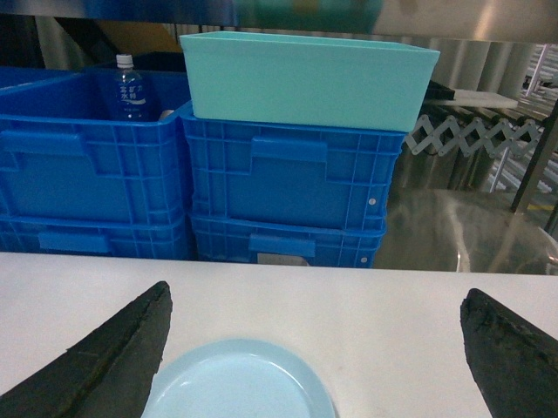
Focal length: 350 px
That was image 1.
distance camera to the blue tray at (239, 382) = 35.4 centimetres
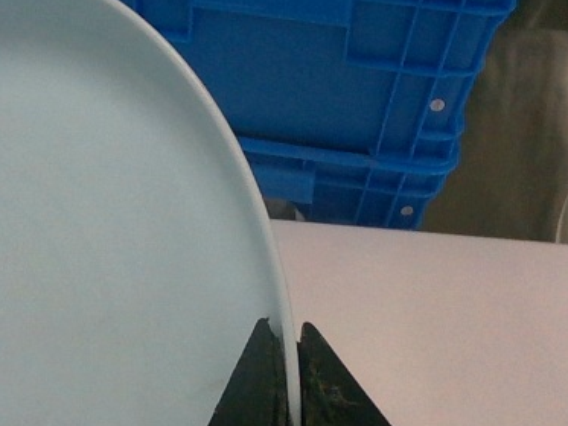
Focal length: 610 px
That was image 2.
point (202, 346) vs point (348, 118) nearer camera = Point (202, 346)
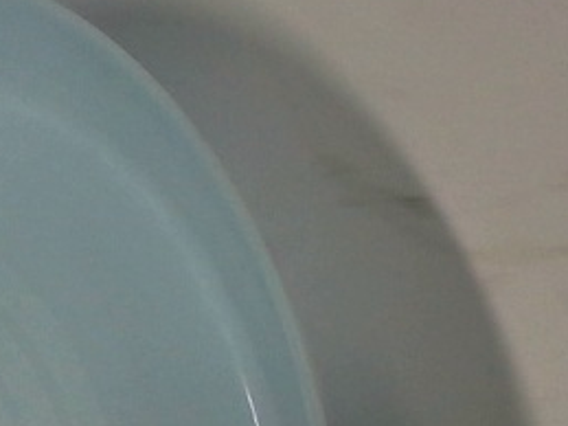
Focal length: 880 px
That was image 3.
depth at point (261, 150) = 13.1 centimetres
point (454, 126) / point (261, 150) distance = 2.8 centimetres
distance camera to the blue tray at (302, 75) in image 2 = 43.7 centimetres
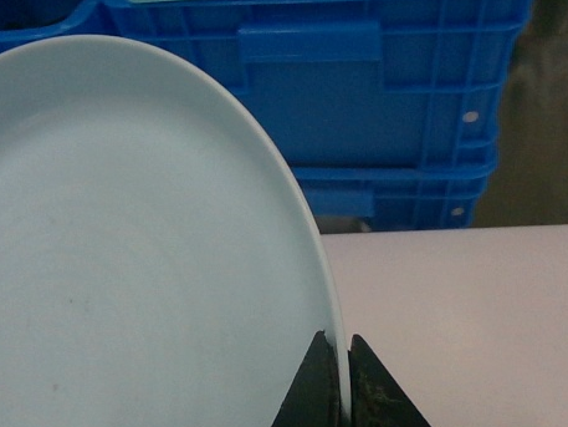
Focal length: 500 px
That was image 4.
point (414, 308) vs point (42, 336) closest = Point (42, 336)
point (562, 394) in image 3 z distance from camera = 10.4 centimetres
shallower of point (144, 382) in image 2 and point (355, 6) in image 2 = Point (144, 382) in image 2
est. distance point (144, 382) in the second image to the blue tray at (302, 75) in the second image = 35.2 centimetres
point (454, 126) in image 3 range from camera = 12.0 centimetres
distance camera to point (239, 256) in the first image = 58.0 centimetres
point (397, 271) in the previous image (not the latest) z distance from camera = 11.7 centimetres
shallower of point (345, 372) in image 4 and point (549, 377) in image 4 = Point (345, 372) in image 4
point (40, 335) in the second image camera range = 12.1 centimetres
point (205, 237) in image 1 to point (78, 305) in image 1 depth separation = 12.2 centimetres
